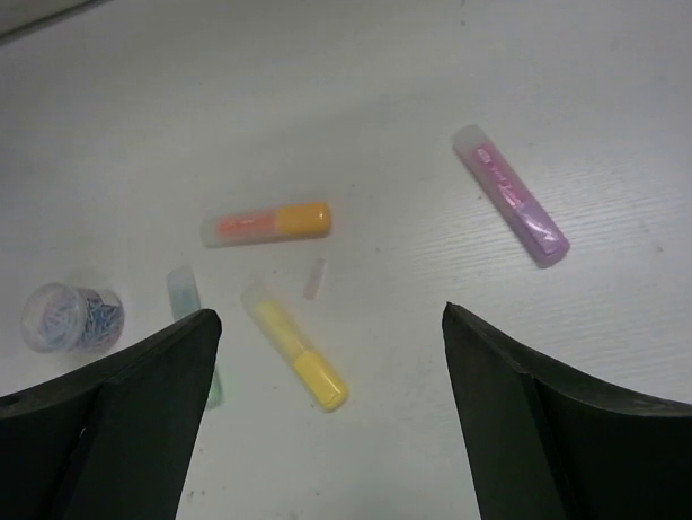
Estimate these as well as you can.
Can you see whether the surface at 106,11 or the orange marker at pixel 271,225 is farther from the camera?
I think the surface at 106,11.
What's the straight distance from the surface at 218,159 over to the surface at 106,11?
Around 9.8 inches.
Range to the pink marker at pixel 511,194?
About 12.5 inches.
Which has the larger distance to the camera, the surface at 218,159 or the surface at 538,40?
The more distant is the surface at 218,159.
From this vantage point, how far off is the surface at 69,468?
Looks like 2.7 inches.
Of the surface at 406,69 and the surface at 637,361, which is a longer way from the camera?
The surface at 406,69, I'd say.
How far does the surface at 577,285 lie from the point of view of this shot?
Maybe 12.1 inches.
